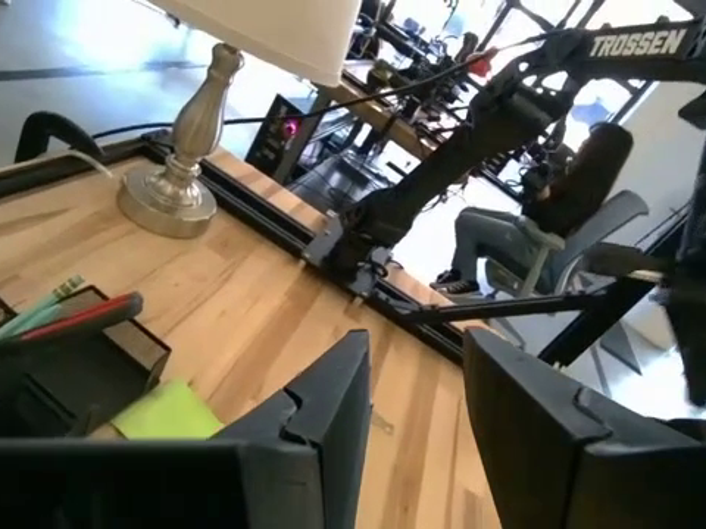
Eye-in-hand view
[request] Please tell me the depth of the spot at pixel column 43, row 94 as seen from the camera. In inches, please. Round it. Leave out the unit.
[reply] 91
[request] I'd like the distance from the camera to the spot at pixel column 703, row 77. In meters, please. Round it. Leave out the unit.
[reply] 0.34
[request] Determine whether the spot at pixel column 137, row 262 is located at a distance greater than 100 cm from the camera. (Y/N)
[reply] N
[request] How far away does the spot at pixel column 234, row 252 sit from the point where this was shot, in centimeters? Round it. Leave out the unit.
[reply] 70
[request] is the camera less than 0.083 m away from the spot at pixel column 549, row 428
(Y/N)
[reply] Y
